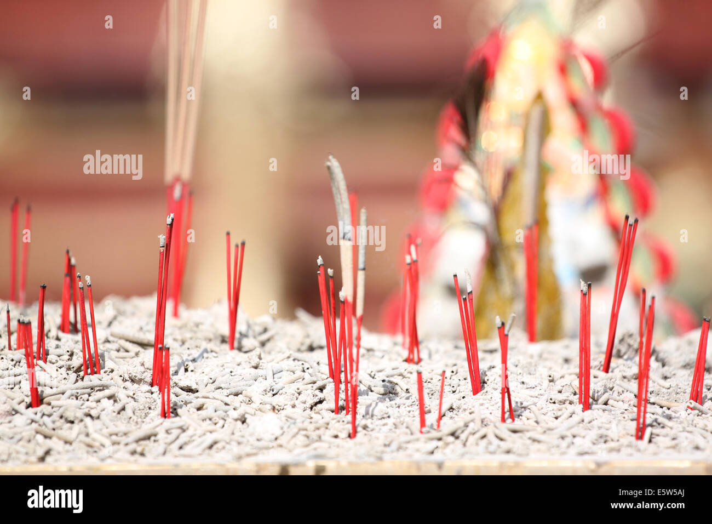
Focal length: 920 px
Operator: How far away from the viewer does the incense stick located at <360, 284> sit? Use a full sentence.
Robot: The incense stick located at <360, 284> appears at a camera distance of 22.5 inches.
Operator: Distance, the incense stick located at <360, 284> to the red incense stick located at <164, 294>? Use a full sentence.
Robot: The direct distance between the incense stick located at <360, 284> and the red incense stick located at <164, 294> works out to 4.7 inches.
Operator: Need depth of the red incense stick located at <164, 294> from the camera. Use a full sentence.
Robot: The scene depth at the red incense stick located at <164, 294> is 21.7 inches.
